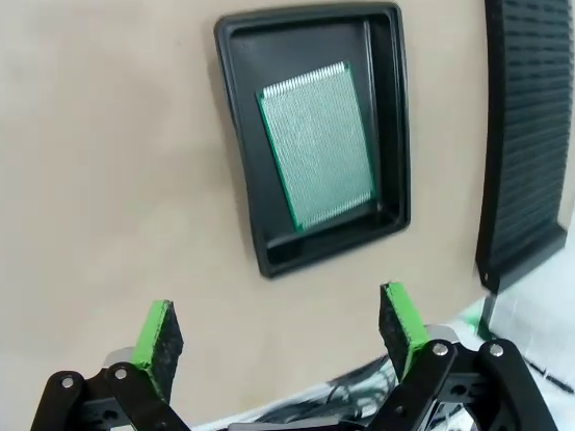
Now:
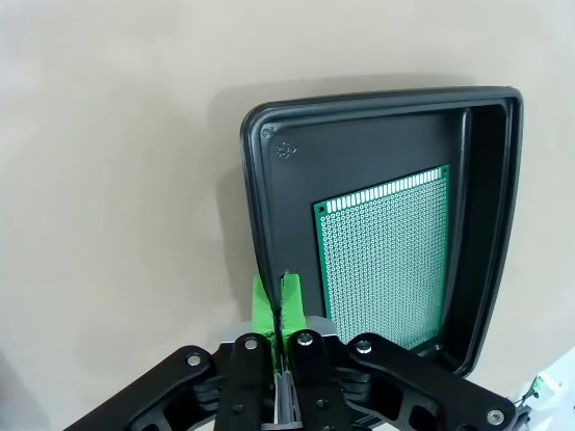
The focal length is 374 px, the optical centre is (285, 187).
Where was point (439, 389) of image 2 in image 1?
on the gripper
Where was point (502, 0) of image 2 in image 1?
[49, 34]
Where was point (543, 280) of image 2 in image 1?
[236, 280]
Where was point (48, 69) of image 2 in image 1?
out of view
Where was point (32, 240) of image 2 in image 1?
out of view
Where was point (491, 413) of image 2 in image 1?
on the gripper
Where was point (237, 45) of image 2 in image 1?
out of view
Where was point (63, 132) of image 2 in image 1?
out of view
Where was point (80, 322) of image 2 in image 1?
out of view
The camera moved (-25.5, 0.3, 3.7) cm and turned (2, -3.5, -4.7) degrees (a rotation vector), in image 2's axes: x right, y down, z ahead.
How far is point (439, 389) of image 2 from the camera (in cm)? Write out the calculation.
Same point in image 1: it moves with the camera, so can't triangulate
Estimated depth ≈ 7.9 cm
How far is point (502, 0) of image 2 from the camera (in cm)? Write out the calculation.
Same point in image 1: (49, 34)
Lens distortion: too large to triangulate
Estimated depth ≈ 16.8 cm
